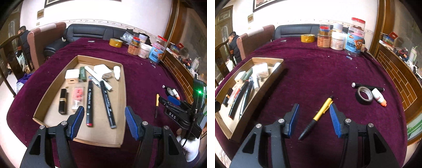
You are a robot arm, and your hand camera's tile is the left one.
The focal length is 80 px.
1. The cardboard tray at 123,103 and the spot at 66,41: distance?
157.4cm.
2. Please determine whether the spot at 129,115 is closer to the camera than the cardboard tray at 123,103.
Yes.
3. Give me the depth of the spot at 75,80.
24.3cm.
